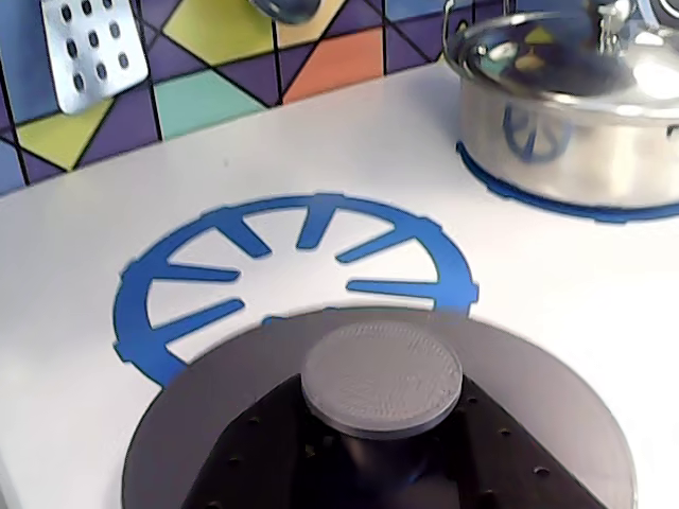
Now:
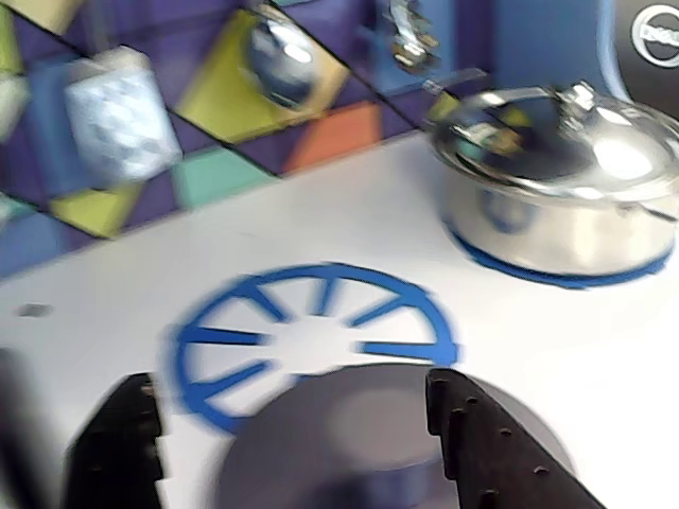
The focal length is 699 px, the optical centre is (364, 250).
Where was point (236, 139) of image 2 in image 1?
[224, 62]
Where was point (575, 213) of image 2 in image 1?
[615, 132]
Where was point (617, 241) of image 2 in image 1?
[663, 167]
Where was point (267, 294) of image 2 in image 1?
[249, 226]
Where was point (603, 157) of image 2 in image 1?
[646, 69]
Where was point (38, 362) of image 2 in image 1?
out of view
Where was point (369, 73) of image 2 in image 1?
out of view
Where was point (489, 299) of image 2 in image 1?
[510, 234]
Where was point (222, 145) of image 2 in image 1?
[209, 69]
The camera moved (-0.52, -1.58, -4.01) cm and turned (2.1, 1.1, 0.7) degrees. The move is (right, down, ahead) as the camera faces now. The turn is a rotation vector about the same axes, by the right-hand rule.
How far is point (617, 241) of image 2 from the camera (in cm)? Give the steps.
Same point in image 1: (663, 167)
Lens distortion: too large to triangulate
Depth by eye ~ 25.3 cm
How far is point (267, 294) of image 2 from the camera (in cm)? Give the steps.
Same point in image 1: (249, 226)
Lens distortion: small
With the camera's turn undone = (249, 226) rotated by (-2.1, -1.1, -0.7) degrees = (235, 253)
Shift in y = 253 - 294 = -41 px
Pixels from centre = 253 - 250 = 3 px
Depth = (focal length * move down - pixels from centre * move ahead) / shift = (699 * (-1.58) - 3 * (-4.01)) / (-41) = (-1104.42 - (-12.03)) / (-41) = -1092.39 / (-41) = 26.6 cm
